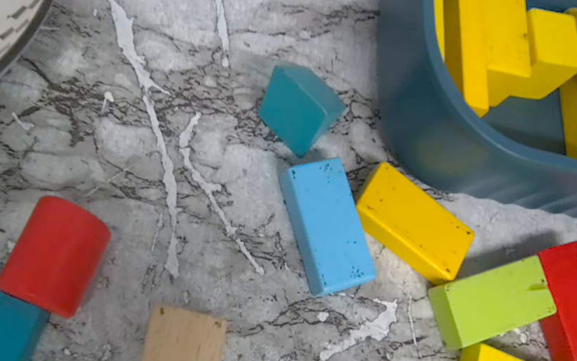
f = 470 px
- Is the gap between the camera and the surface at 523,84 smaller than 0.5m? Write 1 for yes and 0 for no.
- 1
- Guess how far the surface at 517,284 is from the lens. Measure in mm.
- approximately 232mm
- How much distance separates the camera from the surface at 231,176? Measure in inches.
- approximately 8.8in
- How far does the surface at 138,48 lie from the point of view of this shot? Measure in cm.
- approximately 23.2cm
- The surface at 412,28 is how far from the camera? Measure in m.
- approximately 0.211m
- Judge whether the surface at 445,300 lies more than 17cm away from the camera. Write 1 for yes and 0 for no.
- 1
